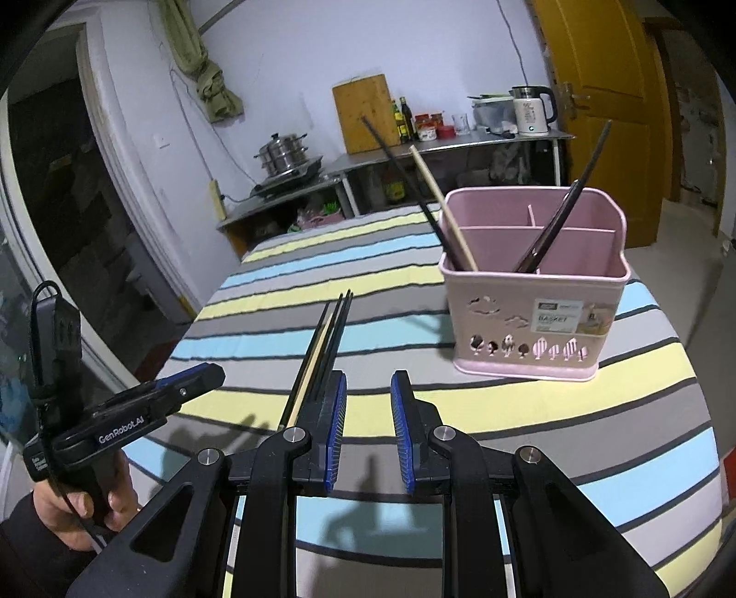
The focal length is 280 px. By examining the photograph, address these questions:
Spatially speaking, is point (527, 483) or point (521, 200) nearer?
point (527, 483)

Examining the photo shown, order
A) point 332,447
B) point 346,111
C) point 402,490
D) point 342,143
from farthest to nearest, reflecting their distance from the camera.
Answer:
1. point 342,143
2. point 346,111
3. point 402,490
4. point 332,447

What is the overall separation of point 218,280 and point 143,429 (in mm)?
1453

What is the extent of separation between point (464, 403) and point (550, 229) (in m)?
0.156

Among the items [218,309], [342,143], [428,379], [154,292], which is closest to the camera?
[428,379]

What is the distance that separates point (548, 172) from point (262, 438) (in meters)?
1.656

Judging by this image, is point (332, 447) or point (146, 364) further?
point (146, 364)

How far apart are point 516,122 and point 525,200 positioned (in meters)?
1.285

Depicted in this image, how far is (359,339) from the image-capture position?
1.071ft

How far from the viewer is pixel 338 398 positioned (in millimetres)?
101

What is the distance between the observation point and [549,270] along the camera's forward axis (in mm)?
192

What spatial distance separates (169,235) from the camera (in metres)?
1.088

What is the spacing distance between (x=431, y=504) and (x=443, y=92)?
1710 mm

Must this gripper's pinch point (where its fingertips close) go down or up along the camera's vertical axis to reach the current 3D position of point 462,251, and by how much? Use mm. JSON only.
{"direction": "up", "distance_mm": 82}

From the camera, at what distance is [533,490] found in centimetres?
5.1

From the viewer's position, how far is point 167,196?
40.40 inches

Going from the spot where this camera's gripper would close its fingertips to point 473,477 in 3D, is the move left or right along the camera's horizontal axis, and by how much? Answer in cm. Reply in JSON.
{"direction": "right", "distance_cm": 2.6}

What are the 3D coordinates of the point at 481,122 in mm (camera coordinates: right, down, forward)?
(625, -1010, 1197)

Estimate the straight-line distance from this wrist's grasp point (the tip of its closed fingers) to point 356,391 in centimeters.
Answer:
15.0

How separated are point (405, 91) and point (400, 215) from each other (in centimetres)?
118.7

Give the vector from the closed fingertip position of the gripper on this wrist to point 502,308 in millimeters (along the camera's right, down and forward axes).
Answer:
(99, -36, 61)

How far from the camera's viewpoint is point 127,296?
234.2 centimetres

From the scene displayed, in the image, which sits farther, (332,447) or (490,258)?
(490,258)

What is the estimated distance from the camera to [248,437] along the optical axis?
0.862 ft

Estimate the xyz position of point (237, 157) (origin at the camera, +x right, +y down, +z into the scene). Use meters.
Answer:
(-0.848, -0.998, 1.534)

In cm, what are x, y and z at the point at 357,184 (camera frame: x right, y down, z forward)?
(-4.4, -64.4, 137.2)

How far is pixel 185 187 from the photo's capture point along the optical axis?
1.122 m
